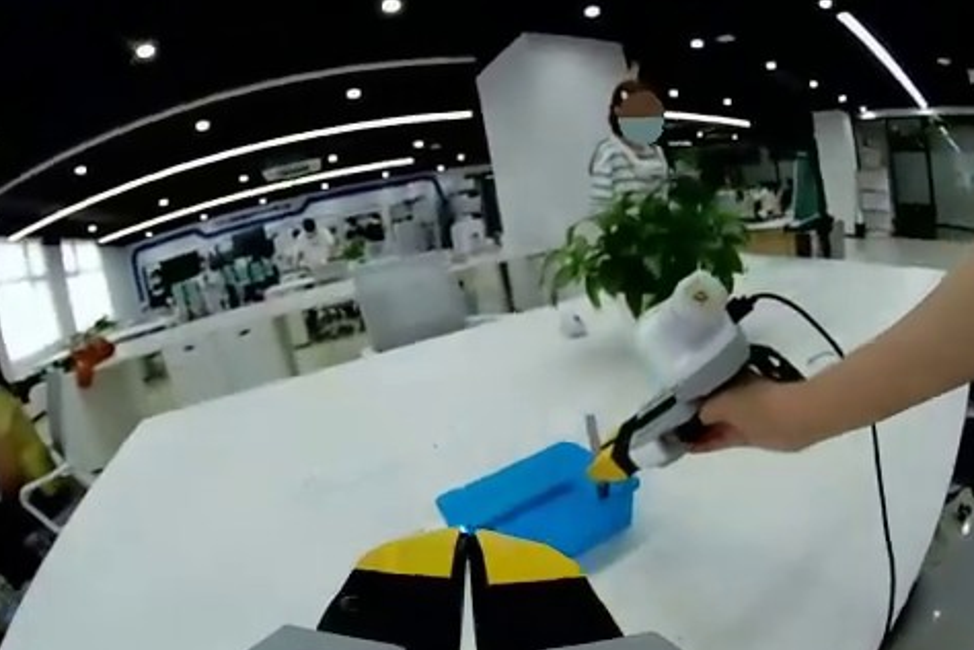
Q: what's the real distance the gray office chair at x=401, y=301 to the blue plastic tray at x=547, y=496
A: 1.486 m
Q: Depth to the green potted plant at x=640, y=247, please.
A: 0.678 m
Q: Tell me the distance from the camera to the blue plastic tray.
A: 0.449 m
